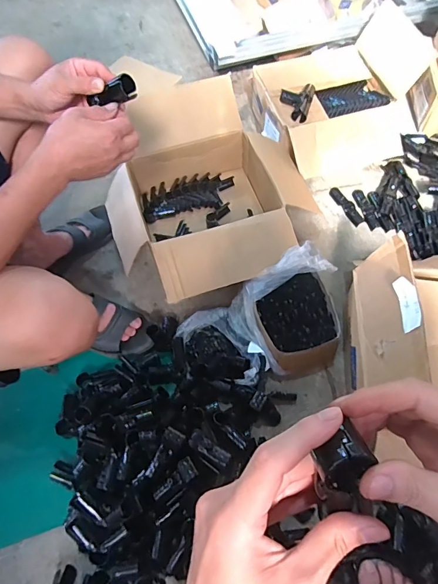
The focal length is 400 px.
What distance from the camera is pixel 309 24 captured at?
4.411ft

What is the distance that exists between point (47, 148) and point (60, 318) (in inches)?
8.81

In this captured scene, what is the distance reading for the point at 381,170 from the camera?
1.093 m

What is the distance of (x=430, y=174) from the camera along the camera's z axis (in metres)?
1.062

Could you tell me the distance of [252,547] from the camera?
212 mm

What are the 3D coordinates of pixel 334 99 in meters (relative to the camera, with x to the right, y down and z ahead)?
(0.315, -0.525, 1.088)

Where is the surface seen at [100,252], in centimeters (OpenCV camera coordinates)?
(-30.0, -9.9, 100.6)

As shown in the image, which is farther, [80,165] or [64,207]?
[64,207]

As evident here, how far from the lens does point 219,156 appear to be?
105.3 centimetres

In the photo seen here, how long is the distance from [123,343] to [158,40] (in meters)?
1.218

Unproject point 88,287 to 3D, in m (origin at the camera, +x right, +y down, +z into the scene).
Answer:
(-0.320, -0.011, 0.977)

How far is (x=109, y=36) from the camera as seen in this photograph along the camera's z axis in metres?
1.507

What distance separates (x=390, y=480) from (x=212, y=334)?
2.181 ft

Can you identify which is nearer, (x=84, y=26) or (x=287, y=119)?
(x=287, y=119)

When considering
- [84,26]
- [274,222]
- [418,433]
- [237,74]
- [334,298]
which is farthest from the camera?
[84,26]

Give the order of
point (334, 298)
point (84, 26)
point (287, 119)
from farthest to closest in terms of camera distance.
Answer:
point (84, 26) → point (287, 119) → point (334, 298)

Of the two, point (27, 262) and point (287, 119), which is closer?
point (27, 262)

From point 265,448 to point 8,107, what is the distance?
664mm

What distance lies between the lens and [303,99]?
3.499ft

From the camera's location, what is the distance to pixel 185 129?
3.325 feet

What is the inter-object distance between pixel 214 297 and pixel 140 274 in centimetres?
19.2

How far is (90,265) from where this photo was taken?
1001mm

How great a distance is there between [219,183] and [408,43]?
630 mm
